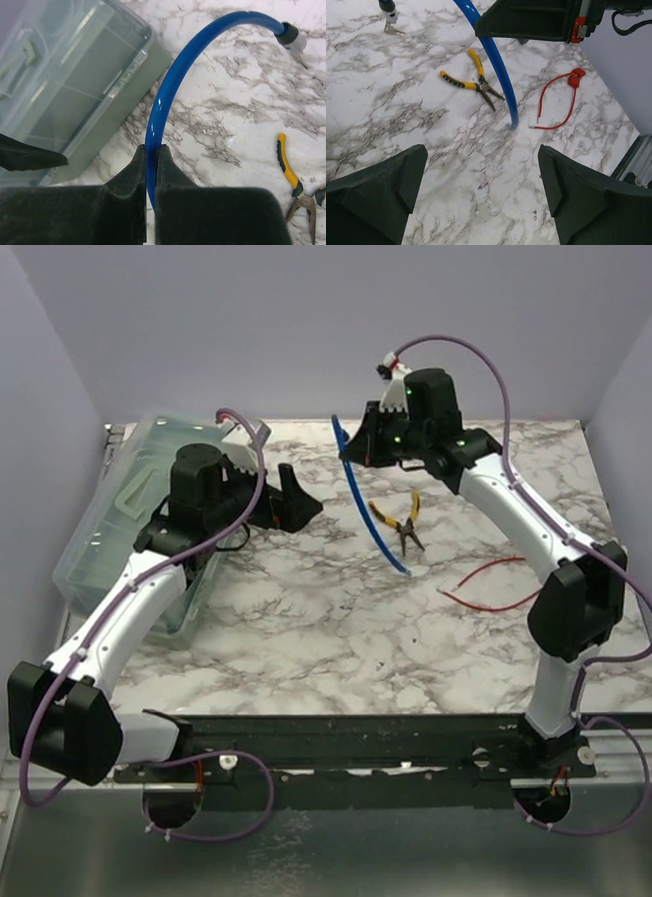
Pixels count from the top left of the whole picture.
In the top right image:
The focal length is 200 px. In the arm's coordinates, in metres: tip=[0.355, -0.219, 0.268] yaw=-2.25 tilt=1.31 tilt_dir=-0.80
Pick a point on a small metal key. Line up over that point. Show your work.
Small metal key: pixel (392, 29)
Going straight down, the gripper lands at: (429, 186)
Gap right in the picture: about -0.119 m
Gap up in the picture: about 0.316 m
Picture right, in the arm's axes = (cos(yaw), sin(yaw)) = (cos(-2.25), sin(-2.25)) = (-0.628, -0.778)
Picture up, in the arm's axes = (-sin(yaw), cos(yaw)) = (0.778, -0.628)
Move = gap right * picture right + gap up * picture up = -0.119 * (-0.628, -0.778) + 0.316 * (0.778, -0.628) = (0.321, -0.106) m
New position = tip + move = (0.355, -0.219) + (0.321, -0.106) = (0.676, -0.325) m
Distance to move = sqrt(0.321^2 + (-0.106)^2) = 0.338 m
Lined up to begin with (within 0.02 m)? 0.338 >= 0.02, so no
